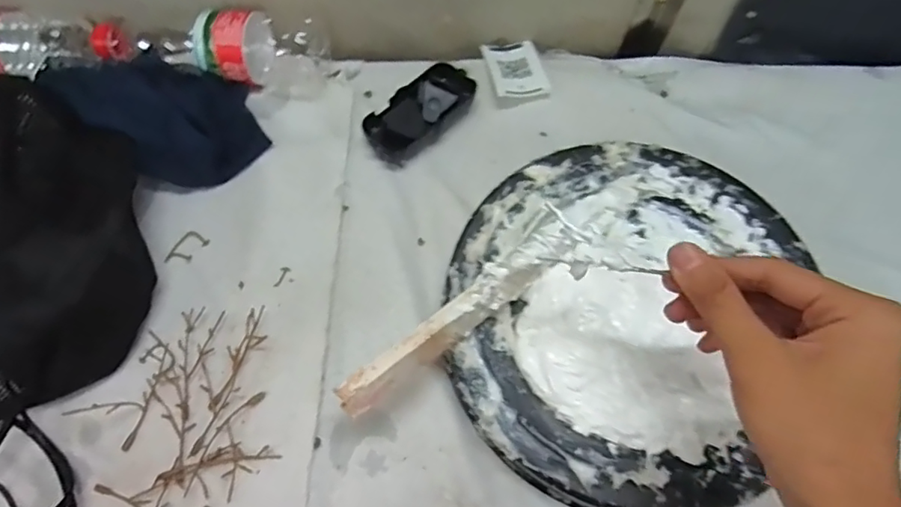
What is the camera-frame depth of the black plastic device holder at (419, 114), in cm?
50.3
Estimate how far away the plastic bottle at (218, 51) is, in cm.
51.3
